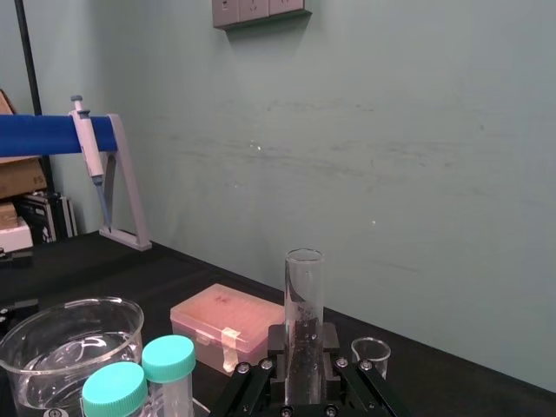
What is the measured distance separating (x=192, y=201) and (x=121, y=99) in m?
0.47

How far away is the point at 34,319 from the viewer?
26.6cm

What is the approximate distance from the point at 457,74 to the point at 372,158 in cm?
21.3

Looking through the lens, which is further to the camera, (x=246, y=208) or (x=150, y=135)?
(x=150, y=135)

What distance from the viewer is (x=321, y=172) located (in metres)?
0.80

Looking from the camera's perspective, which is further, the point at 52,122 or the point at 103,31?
the point at 103,31

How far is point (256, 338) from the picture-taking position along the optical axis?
359 millimetres

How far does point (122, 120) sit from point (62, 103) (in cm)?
46.8

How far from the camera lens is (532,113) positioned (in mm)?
541

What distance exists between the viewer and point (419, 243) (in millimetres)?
697

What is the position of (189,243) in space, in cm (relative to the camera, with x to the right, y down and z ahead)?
(-31.0, 10.1, 116.0)

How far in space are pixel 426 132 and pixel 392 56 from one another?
16.0 cm

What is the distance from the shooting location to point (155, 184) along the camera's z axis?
120.0cm

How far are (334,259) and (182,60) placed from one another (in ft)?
2.32

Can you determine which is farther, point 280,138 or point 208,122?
point 208,122

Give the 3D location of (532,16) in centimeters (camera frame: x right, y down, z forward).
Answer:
(38.1, -30.2, 51.7)

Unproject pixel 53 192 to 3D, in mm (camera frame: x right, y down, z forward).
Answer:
(-705, -67, 1049)

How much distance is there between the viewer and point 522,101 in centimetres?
54.6

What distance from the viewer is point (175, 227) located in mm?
1189

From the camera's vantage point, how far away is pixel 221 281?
23.40 inches

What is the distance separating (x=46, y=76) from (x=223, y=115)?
1.11m

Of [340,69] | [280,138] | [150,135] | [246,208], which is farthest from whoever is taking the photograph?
[150,135]

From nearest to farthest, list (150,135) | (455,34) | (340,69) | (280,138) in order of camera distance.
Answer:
1. (455,34)
2. (340,69)
3. (280,138)
4. (150,135)
